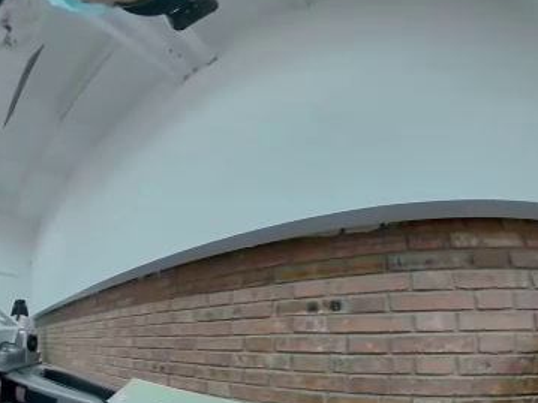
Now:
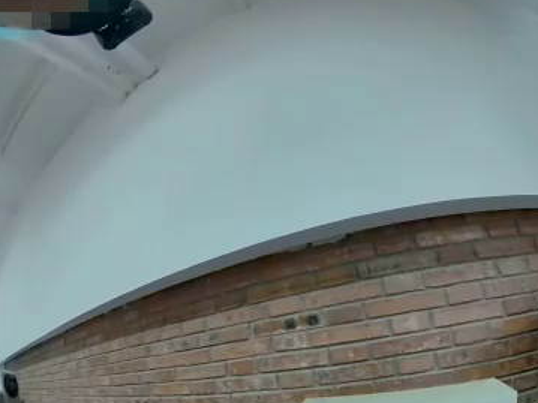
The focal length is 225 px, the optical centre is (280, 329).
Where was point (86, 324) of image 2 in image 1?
[119, 287]
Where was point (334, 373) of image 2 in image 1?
[350, 362]
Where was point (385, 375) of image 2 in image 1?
[402, 372]
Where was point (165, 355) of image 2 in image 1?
[188, 324]
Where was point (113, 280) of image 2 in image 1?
[150, 246]
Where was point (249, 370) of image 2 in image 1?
[265, 348]
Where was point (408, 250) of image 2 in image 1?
[441, 248]
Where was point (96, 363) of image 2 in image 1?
[123, 324]
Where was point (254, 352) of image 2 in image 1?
[273, 331]
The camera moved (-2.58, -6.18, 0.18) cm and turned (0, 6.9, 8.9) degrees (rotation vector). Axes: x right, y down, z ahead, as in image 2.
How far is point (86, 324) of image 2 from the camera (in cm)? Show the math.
In image 1: (119, 287)
Lens distortion: too large to triangulate
Estimated depth ≈ 107.9 cm
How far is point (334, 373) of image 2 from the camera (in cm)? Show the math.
In image 1: (350, 362)
Lens distortion: small
With the camera's turn undone = (350, 362) rotated by (0, -6.9, -8.9) degrees = (325, 352)
Shift in y = 352 − 373 = -21 px
Pixels from centre = 352 − 329 = 23 px
Depth = (focal length × move down − pixels from centre × move ahead) ÷ shift = (225 × (-6.18) − 23 × 0.18) ÷ (-21) = (-1390.5 − 4.14) ÷ (-21) = -1394.64 ÷ (-21) = 66.4 cm
